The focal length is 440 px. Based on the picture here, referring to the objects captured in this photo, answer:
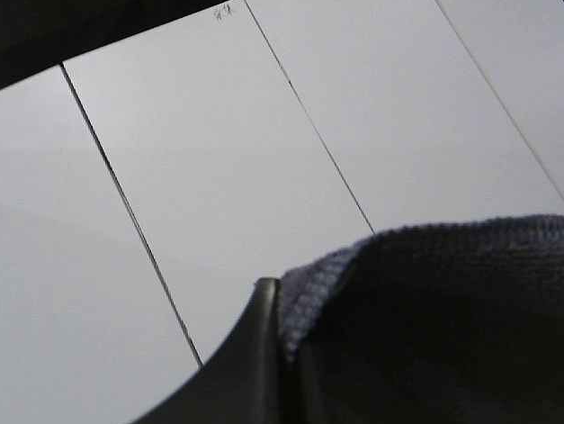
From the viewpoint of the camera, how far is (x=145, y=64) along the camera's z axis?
809mm

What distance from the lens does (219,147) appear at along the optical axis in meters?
0.81

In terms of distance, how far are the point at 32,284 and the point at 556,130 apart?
3.431ft

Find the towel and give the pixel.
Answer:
[445,320]

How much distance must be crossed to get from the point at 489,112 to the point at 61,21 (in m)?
1.32

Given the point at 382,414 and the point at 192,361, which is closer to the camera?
the point at 382,414

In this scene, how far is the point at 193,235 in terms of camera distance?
0.77m

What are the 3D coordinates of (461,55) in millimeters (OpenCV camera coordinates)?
(384, -335, 943)

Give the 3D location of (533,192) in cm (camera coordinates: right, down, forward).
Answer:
(52.2, -4.2, 92.8)

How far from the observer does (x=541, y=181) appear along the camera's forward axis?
0.94 meters

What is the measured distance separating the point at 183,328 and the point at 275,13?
2.055 feet

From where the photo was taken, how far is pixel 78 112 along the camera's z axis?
2.500 feet

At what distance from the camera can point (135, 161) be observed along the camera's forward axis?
2.527 ft

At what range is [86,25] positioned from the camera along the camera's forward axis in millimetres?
1447

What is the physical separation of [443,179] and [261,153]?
37.4 centimetres

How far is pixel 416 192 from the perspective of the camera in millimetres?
882

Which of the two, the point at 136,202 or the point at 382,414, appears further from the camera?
the point at 136,202
